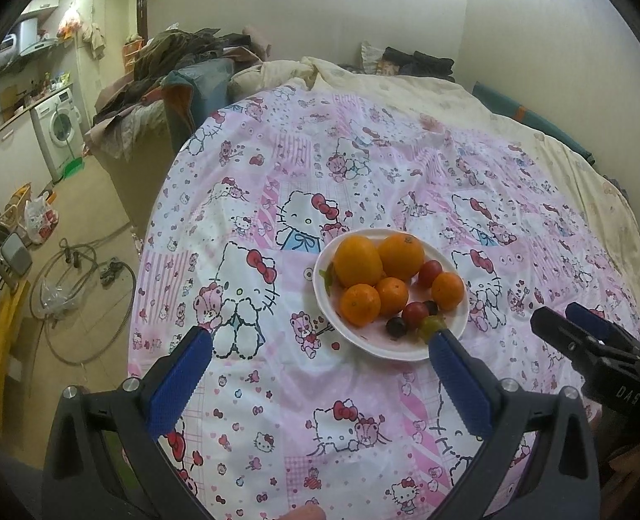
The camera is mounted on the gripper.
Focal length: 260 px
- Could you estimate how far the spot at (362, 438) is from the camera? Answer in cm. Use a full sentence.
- The distance from the camera to the spot at (362, 438) is 19.4 cm.
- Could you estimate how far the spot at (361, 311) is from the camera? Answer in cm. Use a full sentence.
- The distance from the camera to the spot at (361, 311) is 25.8 cm.
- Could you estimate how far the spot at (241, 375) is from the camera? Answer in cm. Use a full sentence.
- The distance from the camera to the spot at (241, 375) is 20.9 cm.
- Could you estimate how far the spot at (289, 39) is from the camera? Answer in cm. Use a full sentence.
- The distance from the camera to the spot at (289, 39) is 105.5 cm.
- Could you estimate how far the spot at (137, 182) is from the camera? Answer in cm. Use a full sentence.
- The distance from the camera to the spot at (137, 182) is 63.7 cm.
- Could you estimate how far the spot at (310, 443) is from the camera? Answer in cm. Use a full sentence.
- The distance from the camera to the spot at (310, 443) is 18.3 cm.
